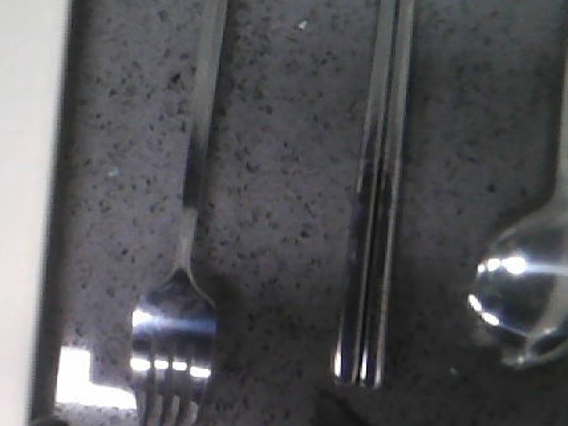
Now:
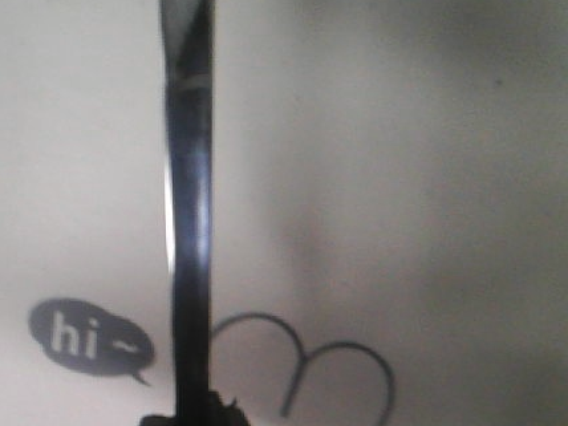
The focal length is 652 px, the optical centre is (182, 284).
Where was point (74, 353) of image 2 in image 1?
out of view
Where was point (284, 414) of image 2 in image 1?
out of view
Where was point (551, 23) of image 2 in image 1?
out of view
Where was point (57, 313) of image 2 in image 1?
out of view
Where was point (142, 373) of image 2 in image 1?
out of view
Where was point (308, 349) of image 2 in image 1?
out of view
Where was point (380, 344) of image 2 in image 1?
out of view
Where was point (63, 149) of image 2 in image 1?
out of view
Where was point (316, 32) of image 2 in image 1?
out of view
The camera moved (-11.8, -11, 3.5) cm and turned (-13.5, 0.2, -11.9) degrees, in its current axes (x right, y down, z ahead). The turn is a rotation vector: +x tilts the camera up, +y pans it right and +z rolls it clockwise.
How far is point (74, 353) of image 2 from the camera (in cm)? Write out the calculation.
Match in image 1: out of view, so can't triangulate
Depth by eye ≈ 16.3 cm
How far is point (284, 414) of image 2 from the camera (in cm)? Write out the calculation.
Match in image 1: out of view, so can't triangulate
Depth by eye ≈ 16.1 cm
